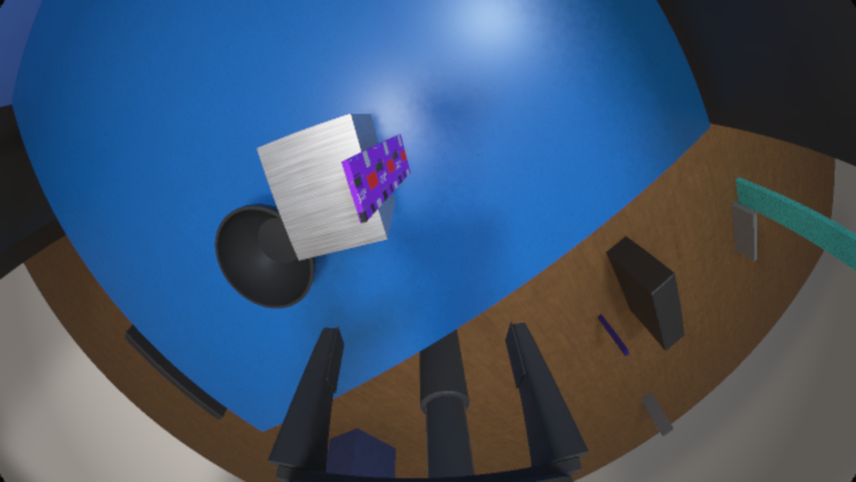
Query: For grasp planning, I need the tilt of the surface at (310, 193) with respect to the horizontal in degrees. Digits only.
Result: 0
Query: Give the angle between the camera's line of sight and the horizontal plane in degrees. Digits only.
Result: 66
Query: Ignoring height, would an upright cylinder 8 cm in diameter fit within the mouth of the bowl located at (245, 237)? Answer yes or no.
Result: yes
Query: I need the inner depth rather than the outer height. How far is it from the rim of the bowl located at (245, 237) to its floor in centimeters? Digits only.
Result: 6
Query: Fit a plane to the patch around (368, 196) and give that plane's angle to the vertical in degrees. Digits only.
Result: 11
